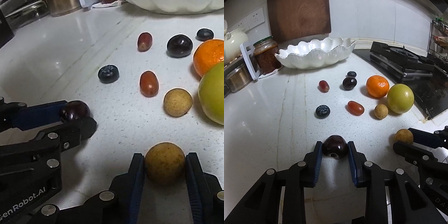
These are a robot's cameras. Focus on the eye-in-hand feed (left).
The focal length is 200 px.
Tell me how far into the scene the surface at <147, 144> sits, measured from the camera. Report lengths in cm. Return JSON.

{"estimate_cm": 14.5}

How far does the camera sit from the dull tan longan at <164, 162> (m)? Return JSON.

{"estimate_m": 0.105}

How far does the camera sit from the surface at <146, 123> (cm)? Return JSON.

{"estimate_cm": 15.9}

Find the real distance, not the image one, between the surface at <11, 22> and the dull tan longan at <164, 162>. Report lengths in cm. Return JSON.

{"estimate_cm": 73.0}

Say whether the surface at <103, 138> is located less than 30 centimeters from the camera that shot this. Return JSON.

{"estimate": true}

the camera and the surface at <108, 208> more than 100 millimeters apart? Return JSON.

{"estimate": false}

